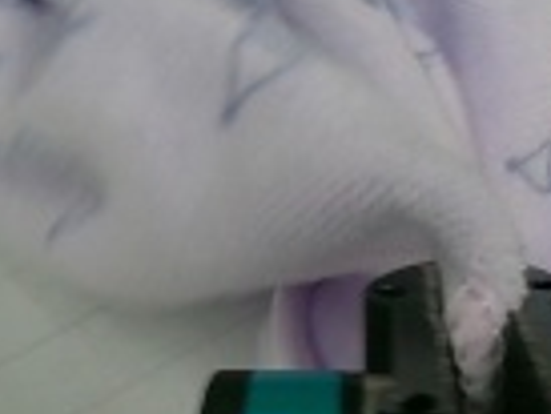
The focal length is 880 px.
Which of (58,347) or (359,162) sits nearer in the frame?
(359,162)

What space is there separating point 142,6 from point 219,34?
0.069 feet

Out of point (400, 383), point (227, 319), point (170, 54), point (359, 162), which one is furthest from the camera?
point (227, 319)

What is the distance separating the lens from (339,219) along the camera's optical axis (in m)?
0.122

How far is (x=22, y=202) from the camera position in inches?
7.02

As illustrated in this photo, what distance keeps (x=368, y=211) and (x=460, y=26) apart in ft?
0.181

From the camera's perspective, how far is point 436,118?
137 mm

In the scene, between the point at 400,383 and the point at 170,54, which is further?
the point at 170,54

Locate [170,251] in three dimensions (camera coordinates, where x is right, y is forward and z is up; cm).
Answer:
(-1.7, 15.0, -0.8)

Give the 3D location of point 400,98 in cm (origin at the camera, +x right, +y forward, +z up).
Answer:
(2.0, 13.9, 1.7)

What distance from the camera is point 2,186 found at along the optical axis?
0.183m

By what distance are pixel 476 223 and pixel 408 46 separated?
0.054 metres

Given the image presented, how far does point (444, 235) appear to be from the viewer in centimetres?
10.8

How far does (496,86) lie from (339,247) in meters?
0.046

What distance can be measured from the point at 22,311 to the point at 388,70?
0.321ft

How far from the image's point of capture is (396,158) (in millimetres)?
116

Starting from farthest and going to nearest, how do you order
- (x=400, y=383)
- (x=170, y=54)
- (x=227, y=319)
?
(x=227, y=319) → (x=170, y=54) → (x=400, y=383)

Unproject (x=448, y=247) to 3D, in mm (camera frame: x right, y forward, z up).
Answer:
(22, 108, -5)

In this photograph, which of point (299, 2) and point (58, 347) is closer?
point (299, 2)

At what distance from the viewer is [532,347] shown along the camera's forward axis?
8.5cm

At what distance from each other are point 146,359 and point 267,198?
0.065 meters

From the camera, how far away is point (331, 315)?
0.488 ft

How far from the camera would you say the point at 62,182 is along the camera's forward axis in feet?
0.560
